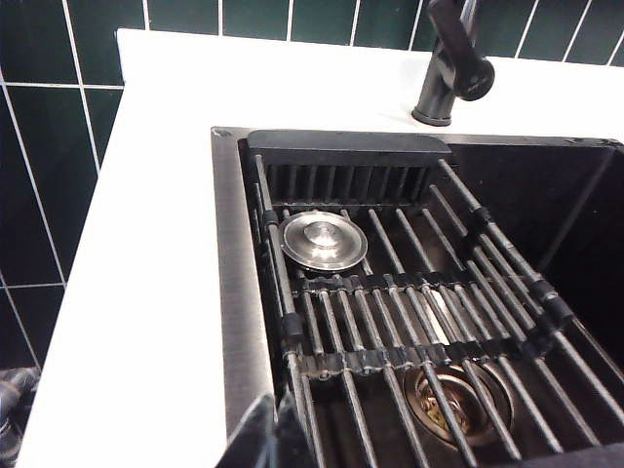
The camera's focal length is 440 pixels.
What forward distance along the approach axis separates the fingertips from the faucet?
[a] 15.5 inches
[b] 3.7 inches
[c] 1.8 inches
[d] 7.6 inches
[a]
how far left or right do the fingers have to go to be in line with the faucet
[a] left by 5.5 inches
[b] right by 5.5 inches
[b]
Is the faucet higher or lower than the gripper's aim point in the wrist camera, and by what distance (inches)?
up by 0.3 inches
